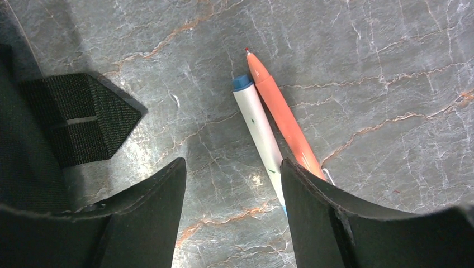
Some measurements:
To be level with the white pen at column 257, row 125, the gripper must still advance 0.7 in.
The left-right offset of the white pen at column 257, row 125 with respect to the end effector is 0.6 in right.
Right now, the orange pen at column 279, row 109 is 1.7 in from the gripper tips.
